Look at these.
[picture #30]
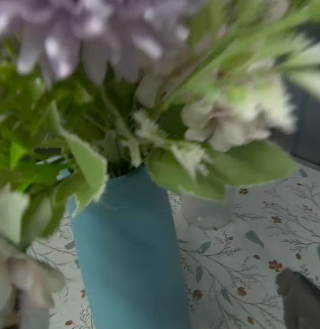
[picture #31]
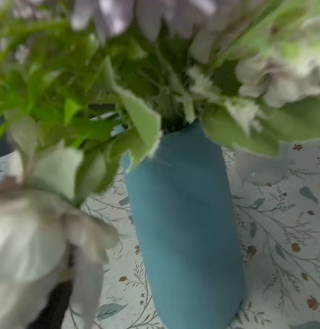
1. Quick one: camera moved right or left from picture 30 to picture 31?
Left
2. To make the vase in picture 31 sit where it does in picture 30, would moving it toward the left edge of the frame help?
Yes
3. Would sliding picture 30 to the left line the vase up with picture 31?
No
